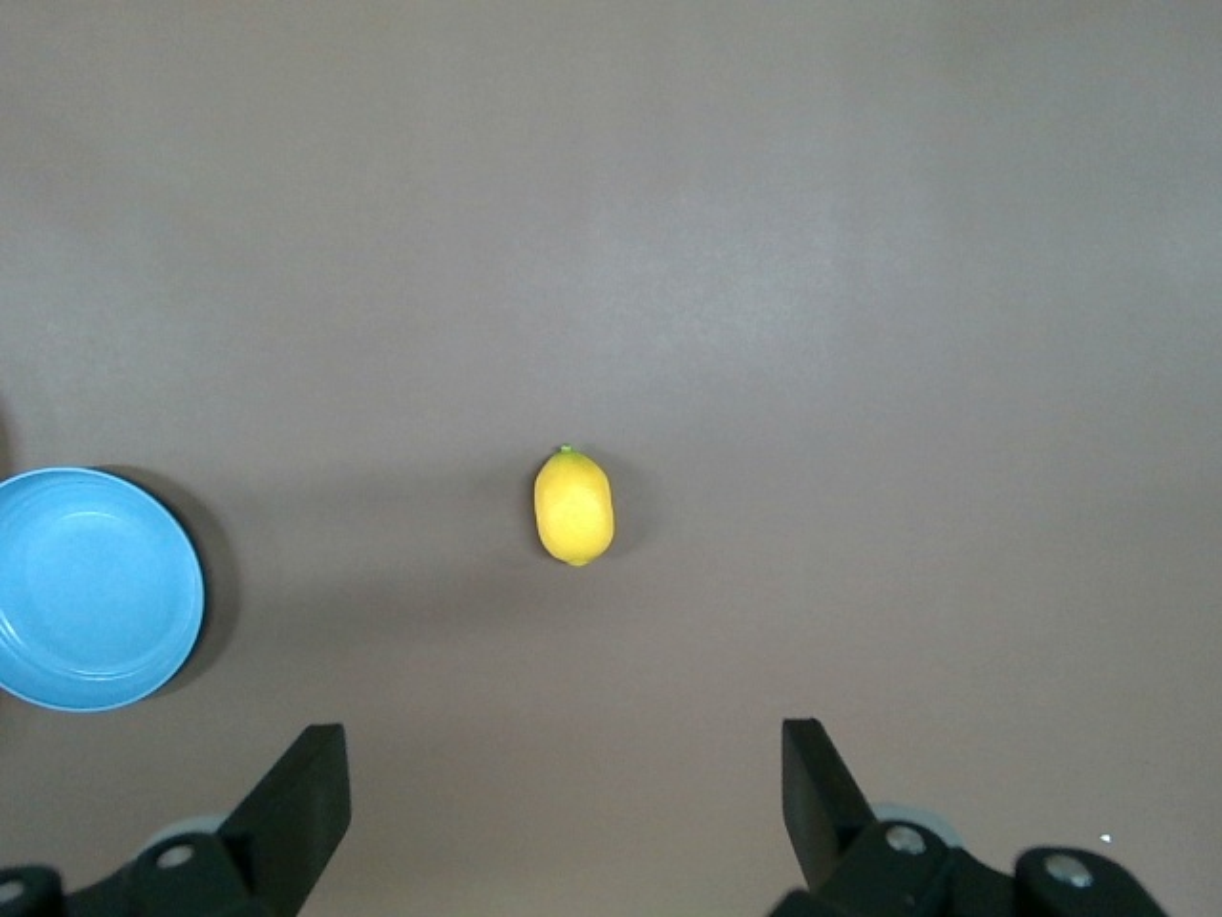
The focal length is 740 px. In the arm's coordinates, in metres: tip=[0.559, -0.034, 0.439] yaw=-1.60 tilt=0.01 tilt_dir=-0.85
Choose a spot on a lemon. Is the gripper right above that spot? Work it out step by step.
Lemon: pixel (575, 516)
Where the gripper would land: (591, 487)
Offset right in the image ≈ -0.011 m
Offset up in the image ≈ -0.020 m
Image right, in the arm's axes = (cos(yaw), sin(yaw)) = (cos(-1.60), sin(-1.60)) = (-0.029, -1.000)
Image up, in the arm's axes = (-sin(yaw), cos(yaw)) = (1.000, -0.029)
Move = offset right × image right + offset up × image up = -0.011 × (-0.029, -1.000) + (-0.020) × (1.000, -0.029) = (-0.020, 0.012) m
Goal = tip + move = (0.559, -0.034) + (-0.020, 0.012) = (0.539, -0.022) m
Length of the move = √((-0.020)² + 0.012²) = 0.023 m
Lined up (within 0.02 m)? 0.023 ≥ 0.02, so no
